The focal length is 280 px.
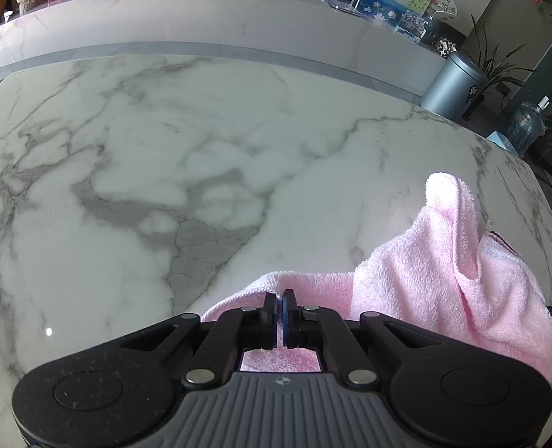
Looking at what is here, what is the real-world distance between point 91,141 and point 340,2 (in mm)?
1439

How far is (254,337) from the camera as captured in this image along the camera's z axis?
0.318 ft

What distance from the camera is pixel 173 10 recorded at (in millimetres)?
882

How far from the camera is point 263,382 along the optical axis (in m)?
0.057

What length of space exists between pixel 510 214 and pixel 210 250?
0.433 m

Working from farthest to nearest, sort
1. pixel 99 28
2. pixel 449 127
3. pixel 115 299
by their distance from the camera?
1. pixel 99 28
2. pixel 449 127
3. pixel 115 299

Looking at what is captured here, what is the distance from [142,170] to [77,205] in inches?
2.41

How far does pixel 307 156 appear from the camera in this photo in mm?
251

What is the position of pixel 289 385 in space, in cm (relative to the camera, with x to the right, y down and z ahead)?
(0.3, 3.7, 5.6)

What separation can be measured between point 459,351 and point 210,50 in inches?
52.16

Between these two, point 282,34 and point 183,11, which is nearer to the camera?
point 183,11

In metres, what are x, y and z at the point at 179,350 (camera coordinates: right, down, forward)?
(-0.029, 0.038, 0.073)

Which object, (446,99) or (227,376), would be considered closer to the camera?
(227,376)

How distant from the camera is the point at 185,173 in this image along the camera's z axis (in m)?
0.210

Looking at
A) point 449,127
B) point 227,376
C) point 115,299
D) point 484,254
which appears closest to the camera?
point 227,376

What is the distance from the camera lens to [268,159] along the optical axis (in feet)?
0.775

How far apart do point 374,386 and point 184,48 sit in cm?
134.4

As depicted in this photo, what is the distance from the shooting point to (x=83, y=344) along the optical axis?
129 millimetres

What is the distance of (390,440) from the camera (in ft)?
0.120

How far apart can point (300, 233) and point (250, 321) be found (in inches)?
4.39

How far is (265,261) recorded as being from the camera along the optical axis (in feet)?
0.618

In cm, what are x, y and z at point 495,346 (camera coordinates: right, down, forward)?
(18.2, 10.0, 15.7)

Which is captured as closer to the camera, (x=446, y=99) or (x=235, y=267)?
(x=235, y=267)
